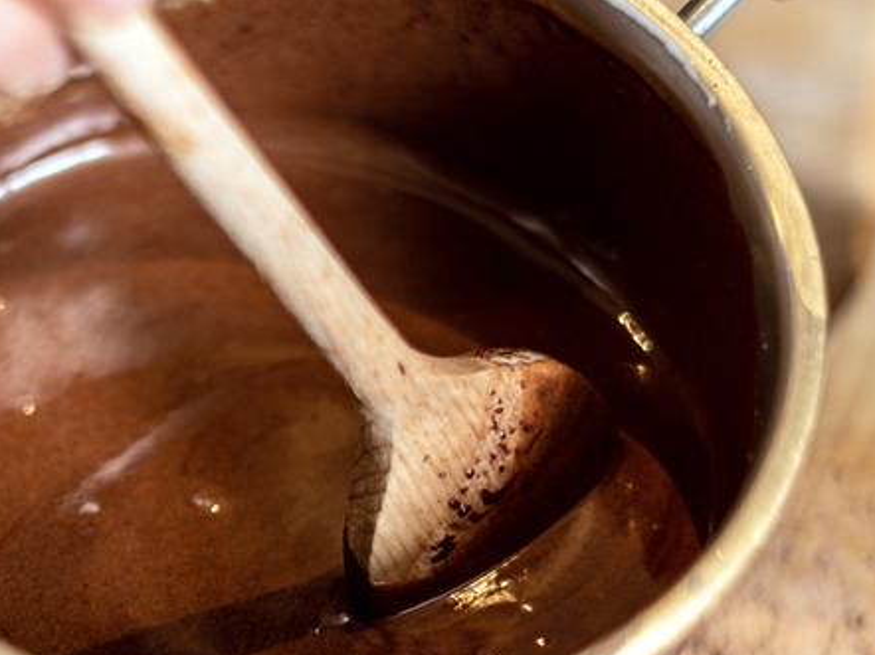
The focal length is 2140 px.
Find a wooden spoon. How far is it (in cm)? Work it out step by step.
Pixel: (416, 404)
Opposite edges: (107, 24), (523, 541)
Apparent span = √((523 − 107)² + (541 − 24)²) = 664 px
Physical span ≈ 12.5 cm
Distance from the camera = focal length × physical span / apparent span = 2140 × 12.5 / 664 = 40.3 cm
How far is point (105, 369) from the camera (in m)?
0.459
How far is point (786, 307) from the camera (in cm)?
37.6
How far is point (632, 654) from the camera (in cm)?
32.9
